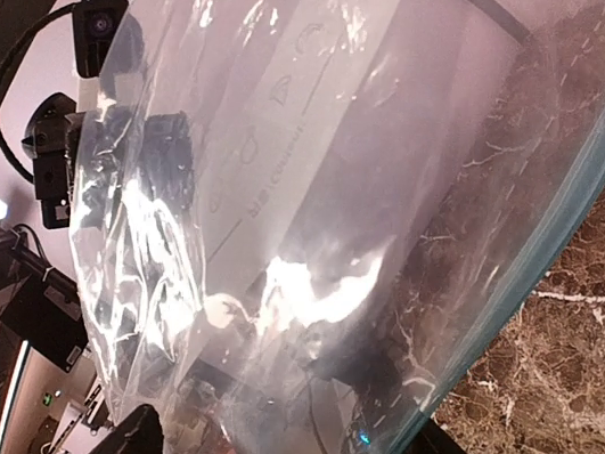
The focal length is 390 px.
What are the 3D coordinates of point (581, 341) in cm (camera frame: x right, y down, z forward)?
(25.5, 10.2, 28.3)

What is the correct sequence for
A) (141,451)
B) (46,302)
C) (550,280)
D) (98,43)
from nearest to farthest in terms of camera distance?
(141,451) → (98,43) → (550,280) → (46,302)

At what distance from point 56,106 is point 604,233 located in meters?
0.516

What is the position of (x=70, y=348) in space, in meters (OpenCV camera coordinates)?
(-0.558, 0.295, 0.795)

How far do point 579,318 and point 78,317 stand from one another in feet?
3.080

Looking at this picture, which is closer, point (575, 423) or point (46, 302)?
point (575, 423)

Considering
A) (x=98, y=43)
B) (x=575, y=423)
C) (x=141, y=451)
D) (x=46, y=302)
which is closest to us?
(x=141, y=451)

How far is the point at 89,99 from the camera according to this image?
211mm

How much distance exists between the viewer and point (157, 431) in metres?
0.089

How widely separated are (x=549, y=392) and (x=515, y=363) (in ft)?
0.208

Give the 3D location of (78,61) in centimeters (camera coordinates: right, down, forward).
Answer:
(-13.5, -10.2, 19.5)

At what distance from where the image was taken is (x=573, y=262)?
13.42 inches

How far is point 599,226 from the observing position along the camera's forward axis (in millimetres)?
327

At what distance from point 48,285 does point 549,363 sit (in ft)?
3.090

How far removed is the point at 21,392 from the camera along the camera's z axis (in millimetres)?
3398

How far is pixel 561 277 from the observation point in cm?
34.9

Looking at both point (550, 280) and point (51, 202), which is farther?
point (550, 280)

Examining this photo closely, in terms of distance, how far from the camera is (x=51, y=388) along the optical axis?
13.009 feet

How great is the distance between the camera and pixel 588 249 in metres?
0.329

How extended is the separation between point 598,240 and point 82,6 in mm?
476

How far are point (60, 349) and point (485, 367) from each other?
2.906 feet

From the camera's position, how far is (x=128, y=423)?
0.077m

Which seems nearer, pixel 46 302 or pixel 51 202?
pixel 51 202
